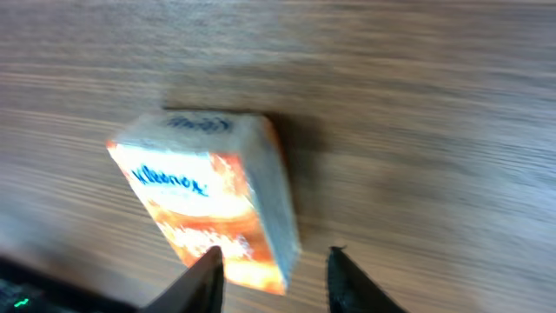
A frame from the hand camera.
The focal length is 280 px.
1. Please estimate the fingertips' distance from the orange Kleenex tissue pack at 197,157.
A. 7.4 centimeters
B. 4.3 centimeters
B.
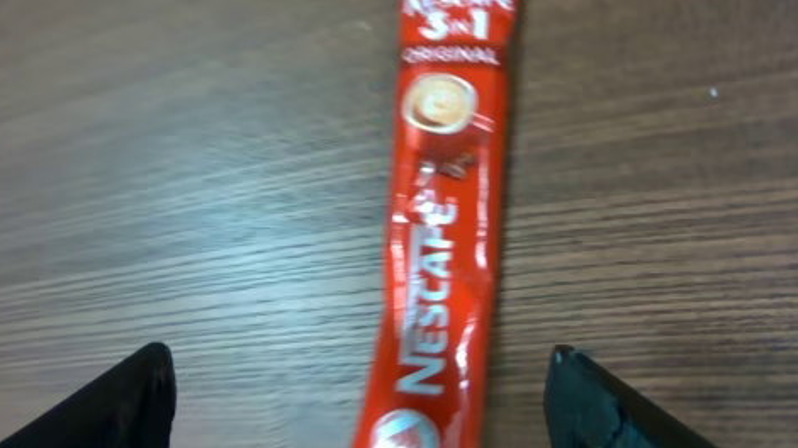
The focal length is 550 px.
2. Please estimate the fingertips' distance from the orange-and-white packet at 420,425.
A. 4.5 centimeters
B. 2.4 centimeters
A.
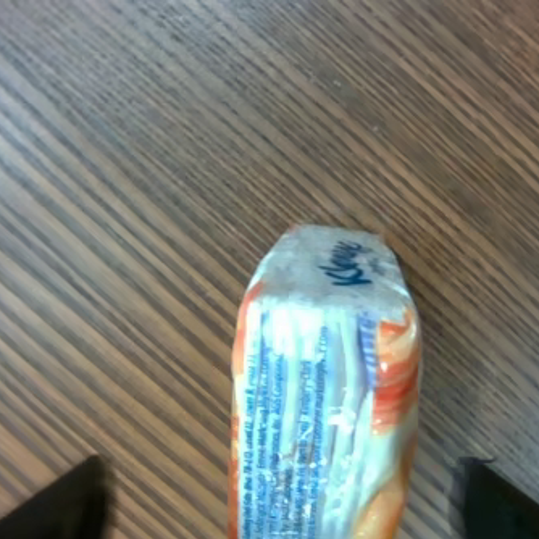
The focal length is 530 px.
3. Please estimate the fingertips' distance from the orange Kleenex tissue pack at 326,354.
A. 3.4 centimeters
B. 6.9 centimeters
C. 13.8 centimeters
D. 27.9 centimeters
A.
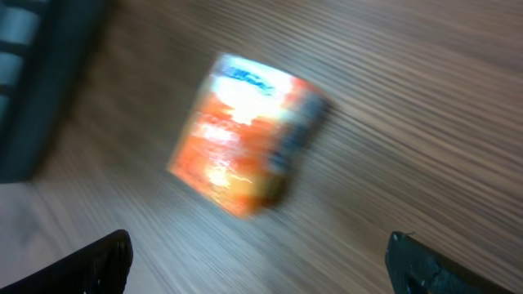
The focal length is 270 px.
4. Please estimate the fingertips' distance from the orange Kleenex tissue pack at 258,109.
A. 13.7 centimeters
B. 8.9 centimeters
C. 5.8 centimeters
C.
